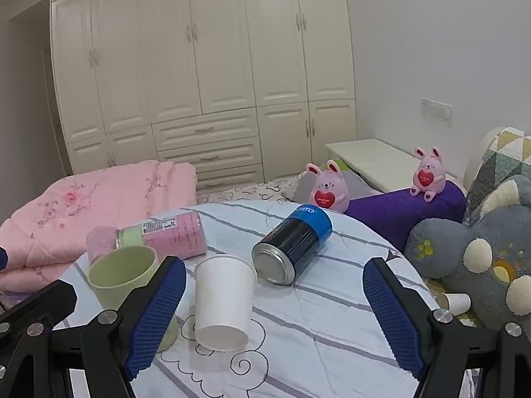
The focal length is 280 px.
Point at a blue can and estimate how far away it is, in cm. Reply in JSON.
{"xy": [286, 251], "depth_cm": 32.1}
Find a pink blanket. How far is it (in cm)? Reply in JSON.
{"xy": [42, 239], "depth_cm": 73.7}
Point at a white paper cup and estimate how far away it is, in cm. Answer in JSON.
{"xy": [226, 279], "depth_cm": 27.3}
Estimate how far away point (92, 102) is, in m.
1.710
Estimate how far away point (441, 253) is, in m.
0.652
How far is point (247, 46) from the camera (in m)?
1.800
